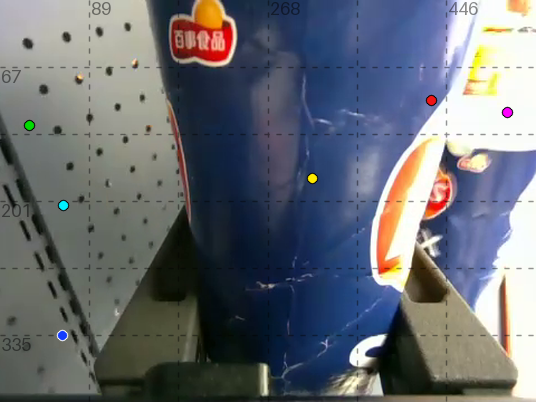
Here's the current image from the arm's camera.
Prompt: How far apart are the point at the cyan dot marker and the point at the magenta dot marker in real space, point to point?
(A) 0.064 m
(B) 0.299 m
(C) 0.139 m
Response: (B) 0.299 m

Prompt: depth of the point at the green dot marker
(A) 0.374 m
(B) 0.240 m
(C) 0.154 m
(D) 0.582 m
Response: (B) 0.240 m

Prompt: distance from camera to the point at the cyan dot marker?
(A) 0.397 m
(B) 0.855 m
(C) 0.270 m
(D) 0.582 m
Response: (C) 0.270 m

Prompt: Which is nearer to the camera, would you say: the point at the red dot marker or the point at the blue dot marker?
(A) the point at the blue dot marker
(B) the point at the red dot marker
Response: (B) the point at the red dot marker

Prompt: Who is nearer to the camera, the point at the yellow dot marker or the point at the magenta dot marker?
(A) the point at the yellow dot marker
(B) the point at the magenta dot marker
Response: (A) the point at the yellow dot marker

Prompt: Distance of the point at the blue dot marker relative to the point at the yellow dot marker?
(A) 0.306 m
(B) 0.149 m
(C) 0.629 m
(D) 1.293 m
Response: (A) 0.306 m

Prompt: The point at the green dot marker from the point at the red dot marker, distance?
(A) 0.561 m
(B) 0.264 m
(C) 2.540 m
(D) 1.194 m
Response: (B) 0.264 m

